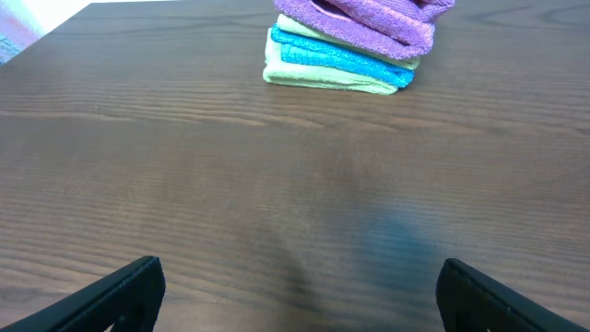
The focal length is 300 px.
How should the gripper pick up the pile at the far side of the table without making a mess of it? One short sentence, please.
Grip it gently from both sides and keep it level so the folded layers don't slide apart.
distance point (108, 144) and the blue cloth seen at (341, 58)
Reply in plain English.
The distance is about 0.269 metres.
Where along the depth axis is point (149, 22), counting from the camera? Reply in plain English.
Roughly 0.526 metres.
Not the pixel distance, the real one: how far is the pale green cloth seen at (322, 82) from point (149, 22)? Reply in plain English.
Just about 0.378 metres.
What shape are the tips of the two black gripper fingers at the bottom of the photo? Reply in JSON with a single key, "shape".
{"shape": "rounded"}
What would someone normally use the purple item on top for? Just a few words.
Wiping, cleaning or drying things
